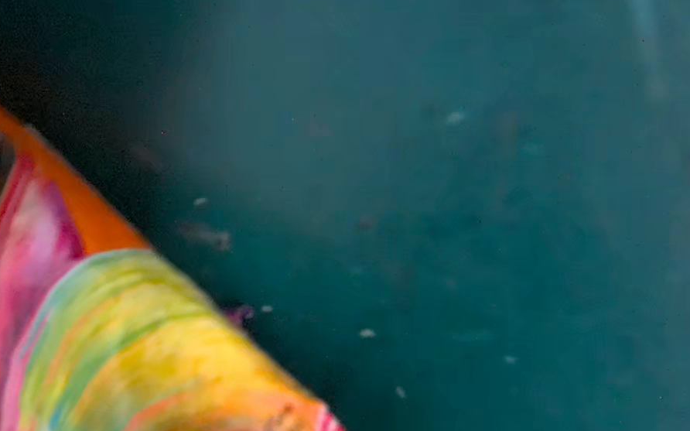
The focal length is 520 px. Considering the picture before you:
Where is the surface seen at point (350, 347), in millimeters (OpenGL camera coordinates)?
(0, -21, -90)

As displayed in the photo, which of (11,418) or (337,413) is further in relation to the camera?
(337,413)

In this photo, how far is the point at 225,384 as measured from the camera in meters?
0.063

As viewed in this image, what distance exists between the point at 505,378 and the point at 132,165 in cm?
7.1

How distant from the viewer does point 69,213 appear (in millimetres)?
71

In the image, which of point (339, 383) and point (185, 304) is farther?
point (339, 383)

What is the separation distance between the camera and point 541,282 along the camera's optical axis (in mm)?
77

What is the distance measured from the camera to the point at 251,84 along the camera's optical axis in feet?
0.264

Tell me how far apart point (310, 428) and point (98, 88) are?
0.219ft

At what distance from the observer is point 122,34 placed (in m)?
0.084

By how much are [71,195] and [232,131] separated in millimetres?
27

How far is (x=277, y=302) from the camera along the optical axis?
0.300ft

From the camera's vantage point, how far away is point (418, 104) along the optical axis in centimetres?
7.4

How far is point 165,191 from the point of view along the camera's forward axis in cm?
9.2

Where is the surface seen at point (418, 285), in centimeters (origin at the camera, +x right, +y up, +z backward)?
(1.0, -1.0, -8.3)

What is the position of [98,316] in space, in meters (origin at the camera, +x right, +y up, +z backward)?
(-0.035, -0.013, -0.067)

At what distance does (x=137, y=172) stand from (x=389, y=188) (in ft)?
0.152

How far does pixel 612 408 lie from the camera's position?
0.080 meters

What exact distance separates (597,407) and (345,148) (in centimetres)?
4.9

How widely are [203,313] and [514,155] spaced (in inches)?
1.76
